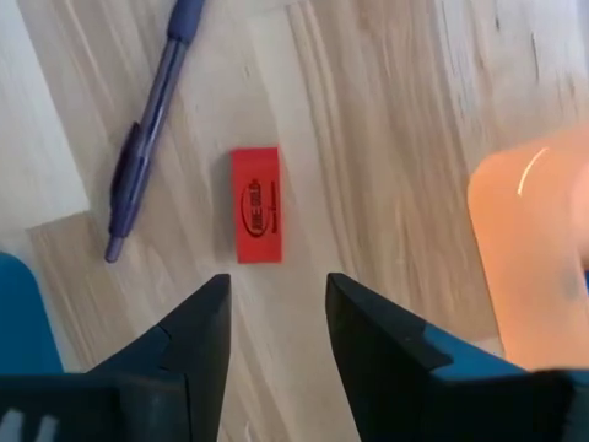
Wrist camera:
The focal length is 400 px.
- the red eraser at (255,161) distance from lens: 17.0 cm
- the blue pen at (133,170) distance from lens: 16.7 cm
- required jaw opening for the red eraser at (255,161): 2.0 cm
